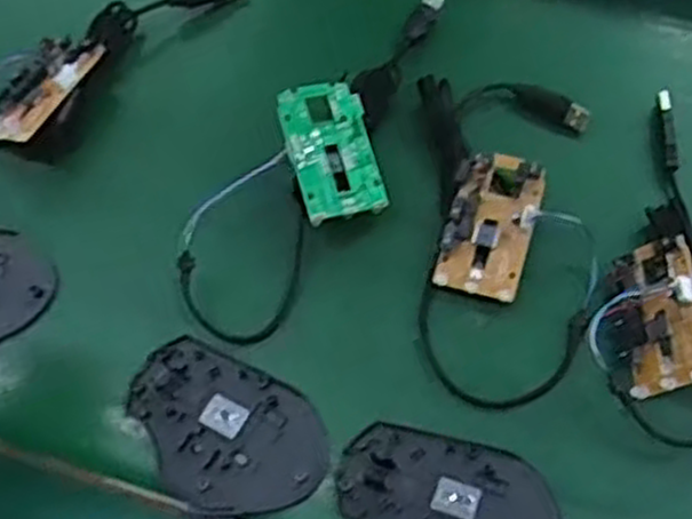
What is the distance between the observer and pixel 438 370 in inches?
18.74

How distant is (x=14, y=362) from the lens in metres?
0.504

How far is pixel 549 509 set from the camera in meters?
0.429

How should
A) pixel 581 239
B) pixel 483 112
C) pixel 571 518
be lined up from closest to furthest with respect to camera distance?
pixel 571 518 < pixel 581 239 < pixel 483 112

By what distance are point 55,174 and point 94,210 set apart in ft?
0.112

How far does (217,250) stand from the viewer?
50.1cm

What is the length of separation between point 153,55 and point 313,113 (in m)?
0.135

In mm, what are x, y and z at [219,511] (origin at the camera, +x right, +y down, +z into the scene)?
(-62, 125, 453)

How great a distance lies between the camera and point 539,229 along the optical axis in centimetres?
48.0

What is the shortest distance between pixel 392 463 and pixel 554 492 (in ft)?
0.266

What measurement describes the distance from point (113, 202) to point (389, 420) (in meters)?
0.212

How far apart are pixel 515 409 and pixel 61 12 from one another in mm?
406

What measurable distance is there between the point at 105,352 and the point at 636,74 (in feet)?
1.123

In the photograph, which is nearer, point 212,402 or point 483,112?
point 212,402

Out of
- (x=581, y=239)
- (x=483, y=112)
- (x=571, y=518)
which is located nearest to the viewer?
(x=571, y=518)

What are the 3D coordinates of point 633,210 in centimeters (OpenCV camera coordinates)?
(15.9, -2.7, 49.1)

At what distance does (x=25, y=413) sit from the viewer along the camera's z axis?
48.7cm

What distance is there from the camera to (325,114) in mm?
520

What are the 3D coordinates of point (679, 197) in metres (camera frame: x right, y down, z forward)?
(0.185, -0.035, 0.489)

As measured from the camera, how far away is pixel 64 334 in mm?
510

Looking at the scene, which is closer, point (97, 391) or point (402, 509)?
point (402, 509)

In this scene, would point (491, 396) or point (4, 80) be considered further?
point (4, 80)

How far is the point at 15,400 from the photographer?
0.491 m
